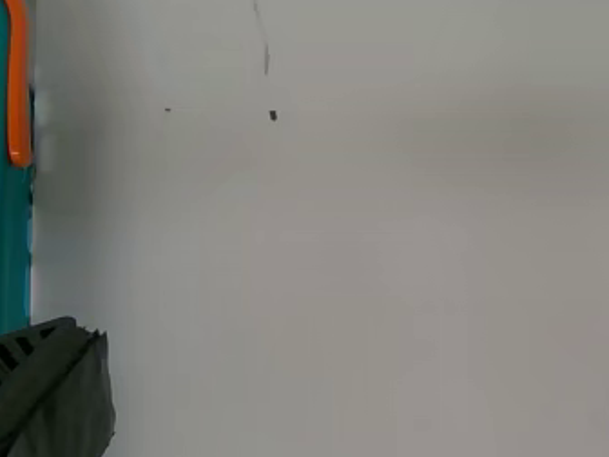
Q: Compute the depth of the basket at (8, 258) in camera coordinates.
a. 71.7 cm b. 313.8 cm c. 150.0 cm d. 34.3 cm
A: d. 34.3 cm
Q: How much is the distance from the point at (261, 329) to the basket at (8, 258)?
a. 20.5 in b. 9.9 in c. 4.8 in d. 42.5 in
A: c. 4.8 in
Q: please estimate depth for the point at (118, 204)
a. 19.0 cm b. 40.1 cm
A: b. 40.1 cm
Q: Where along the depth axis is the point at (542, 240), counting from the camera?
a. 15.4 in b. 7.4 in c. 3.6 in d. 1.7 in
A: a. 15.4 in
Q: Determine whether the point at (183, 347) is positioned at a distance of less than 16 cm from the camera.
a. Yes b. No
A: b. No
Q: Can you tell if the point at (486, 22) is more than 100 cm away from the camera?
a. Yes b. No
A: b. No
